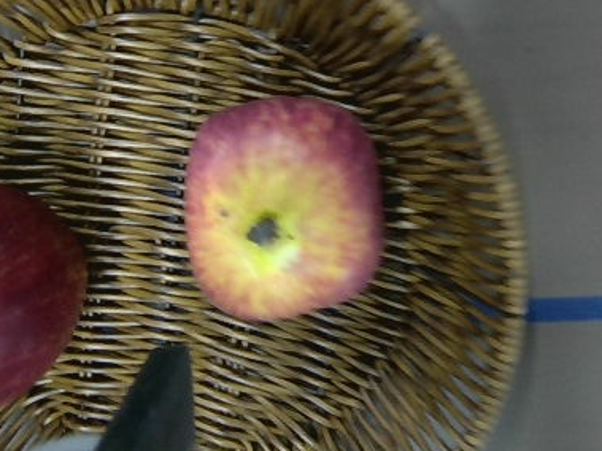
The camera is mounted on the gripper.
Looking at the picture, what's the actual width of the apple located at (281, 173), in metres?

Looks like 0.065 metres.

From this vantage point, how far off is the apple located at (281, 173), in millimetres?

235 millimetres or so.

